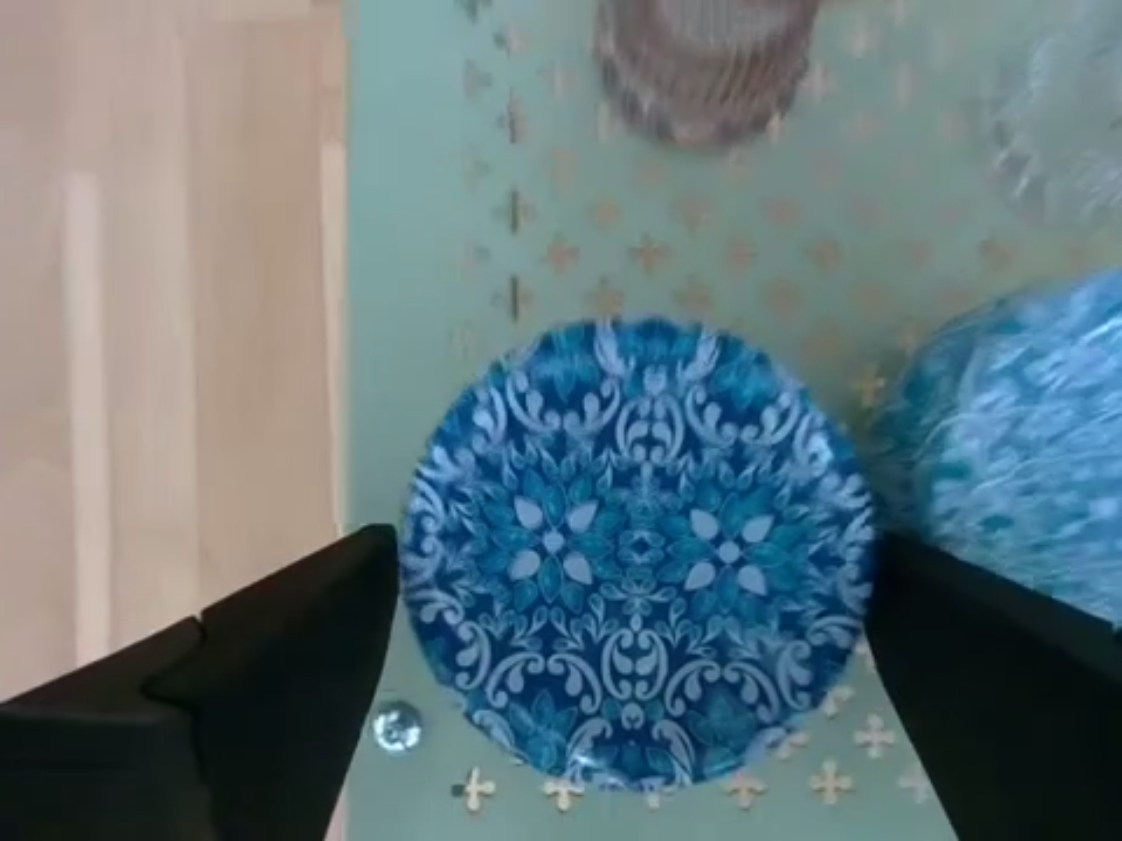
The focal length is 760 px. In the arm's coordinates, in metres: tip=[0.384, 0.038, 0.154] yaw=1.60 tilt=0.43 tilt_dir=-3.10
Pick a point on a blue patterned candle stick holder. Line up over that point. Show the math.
Blue patterned candle stick holder: pixel (639, 550)
Spot straight below the gripper: (623, 560)
Offset right in the image ~ 0.001 m
Offset up in the image ~ 0.003 m
Image right, in the arm's axes = (cos(yaw), sin(yaw)) = (cos(1.60), sin(1.60)) = (-0.029, 1.000)
Image up, in the arm's axes = (-sin(yaw), cos(yaw)) = (-1.000, -0.029)
Move = offset right * image right + offset up * image up = 0.001 * (-0.029, 1.000) + 0.003 * (-1.000, -0.029) = (-0.003, 0.001) m
Target = tip + move = (0.384, 0.038) + (-0.003, 0.001) = (0.381, 0.039) m
Length of the move = sqrt((-0.003)**2 + 0.001**2) = 0.003 m
Lined up to begin with (within 0.02 m)? 0.003 < 0.02, so yes
